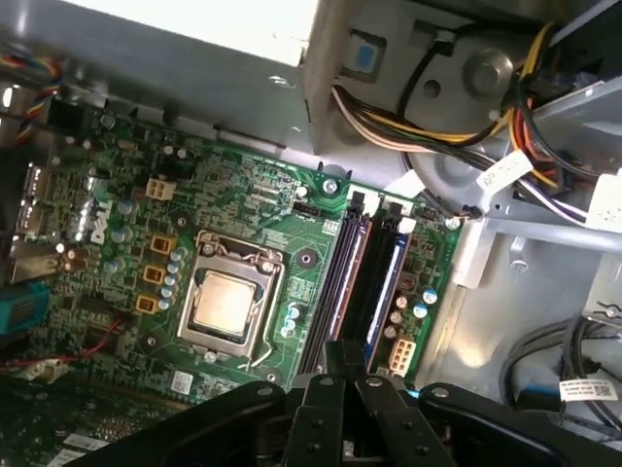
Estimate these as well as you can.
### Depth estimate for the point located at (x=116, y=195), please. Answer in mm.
Roughly 222 millimetres

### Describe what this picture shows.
A black gripper reaches into an open metal computer case containing a green Dell motherboard with a processor, memory slots and bundles of cables.

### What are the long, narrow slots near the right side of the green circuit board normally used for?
They are normally used to hold memory (RAM) modules.

